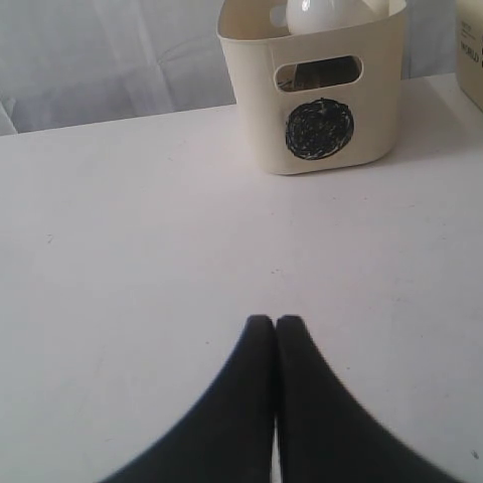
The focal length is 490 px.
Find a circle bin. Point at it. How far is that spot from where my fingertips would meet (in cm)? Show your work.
Where the fingertips would meet: pixel (275, 351), depth ≈ 12.0 cm
Circle bin: pixel (317, 95), depth ≈ 45.0 cm
Ahead = object depth - fingertip depth = 45.0 - 12.0 = 33.0 cm
Right of the fingertips ≈ 4.3 cm
Down from the fingertips ≈ -14.5 cm
Total distance = √(ahead² + right² + down²) = √(33.0² + 4.3² + (-14.5)²) = 36.3 cm
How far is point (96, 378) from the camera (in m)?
0.33
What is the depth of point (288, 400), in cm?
8.0
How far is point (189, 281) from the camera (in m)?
0.40
